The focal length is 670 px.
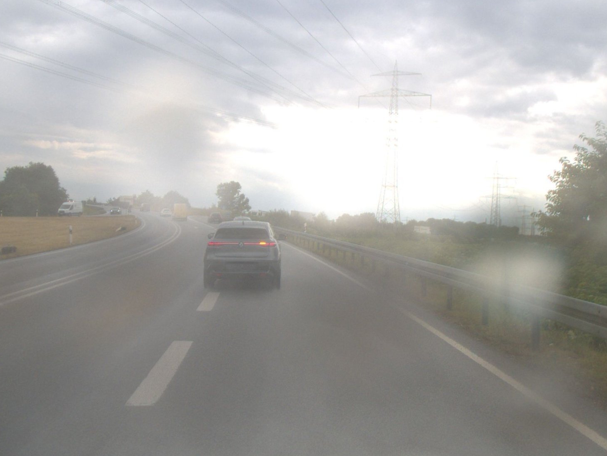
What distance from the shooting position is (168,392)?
20.6ft

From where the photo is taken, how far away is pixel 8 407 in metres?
5.69

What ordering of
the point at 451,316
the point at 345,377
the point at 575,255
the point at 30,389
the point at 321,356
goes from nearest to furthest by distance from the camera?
the point at 30,389 → the point at 345,377 → the point at 321,356 → the point at 451,316 → the point at 575,255

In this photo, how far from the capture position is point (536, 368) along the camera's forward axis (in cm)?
736

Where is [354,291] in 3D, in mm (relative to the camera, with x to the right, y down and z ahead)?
(1162, 1374, 15221)

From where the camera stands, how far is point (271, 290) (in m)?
14.0

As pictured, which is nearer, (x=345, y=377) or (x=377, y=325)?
(x=345, y=377)

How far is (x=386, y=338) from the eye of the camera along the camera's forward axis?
899cm

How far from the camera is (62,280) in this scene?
688 inches

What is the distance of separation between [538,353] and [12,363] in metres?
6.10

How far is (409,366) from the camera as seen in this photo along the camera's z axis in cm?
737

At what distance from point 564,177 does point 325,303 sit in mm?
8110

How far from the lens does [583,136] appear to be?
645 inches

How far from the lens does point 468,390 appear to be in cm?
635

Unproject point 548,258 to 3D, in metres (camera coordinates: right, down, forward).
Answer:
(6.49, 0.76, 17.85)

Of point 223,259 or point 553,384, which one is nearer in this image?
point 553,384

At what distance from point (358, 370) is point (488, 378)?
4.38 feet

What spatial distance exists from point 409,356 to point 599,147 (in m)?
10.5

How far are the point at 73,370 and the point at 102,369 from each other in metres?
0.30

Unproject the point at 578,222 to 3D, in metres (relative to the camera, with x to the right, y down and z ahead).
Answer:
(6.58, -0.12, 16.07)

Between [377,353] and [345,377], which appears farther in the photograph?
[377,353]

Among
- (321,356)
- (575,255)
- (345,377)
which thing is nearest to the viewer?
(345,377)

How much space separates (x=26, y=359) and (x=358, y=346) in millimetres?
3928
